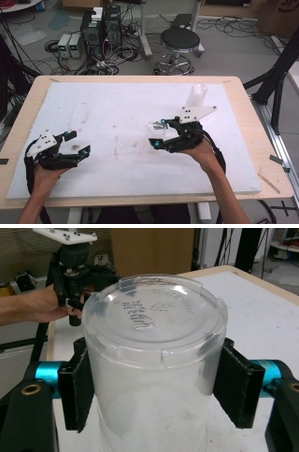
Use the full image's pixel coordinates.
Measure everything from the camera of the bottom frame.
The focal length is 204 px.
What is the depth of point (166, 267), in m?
1.927
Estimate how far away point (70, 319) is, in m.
0.385
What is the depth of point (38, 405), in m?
0.061
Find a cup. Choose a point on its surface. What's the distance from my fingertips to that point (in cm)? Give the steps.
Where the fingertips would meet: pixel (145, 351), depth ≈ 11.2 cm
Cup: pixel (154, 363), depth ≈ 6.8 cm
Forward = object depth - fingertip depth = 6.8 - 11.2 = -4.4 cm
Right of the fingertips ≈ 0.0 cm
Down from the fingertips ≈ 0.2 cm
Straight-line distance = sqrt(forward^2 + right^2 + down^2) = sqrt((-4.4)^2 + 0.0^2 + 0.2^2) = 4.4 cm
